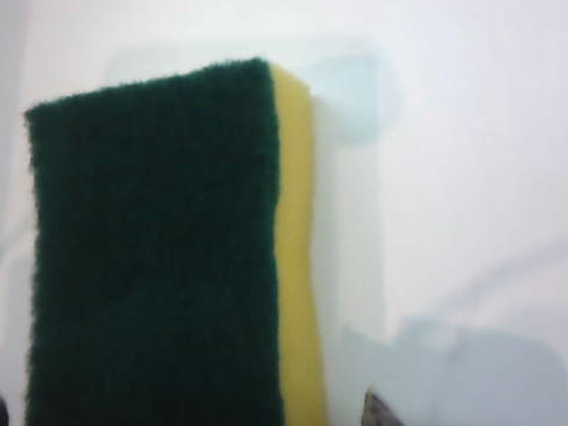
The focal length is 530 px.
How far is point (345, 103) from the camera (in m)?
0.138
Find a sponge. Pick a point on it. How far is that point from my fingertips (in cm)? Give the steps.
Where the fingertips would meet: pixel (187, 399), depth ≈ 9.6 cm
Sponge: pixel (174, 352), depth ≈ 12.0 cm
Ahead = object depth - fingertip depth = 12.0 - 9.6 = 2.4 cm
Right of the fingertips ≈ -0.5 cm
Down from the fingertips ≈ -0.1 cm
Straight-line distance = √(ahead² + right² + down²) = √(2.4² + (-0.5)² + (-0.1)²) = 2.5 cm
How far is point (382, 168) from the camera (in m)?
0.132
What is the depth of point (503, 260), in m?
0.119
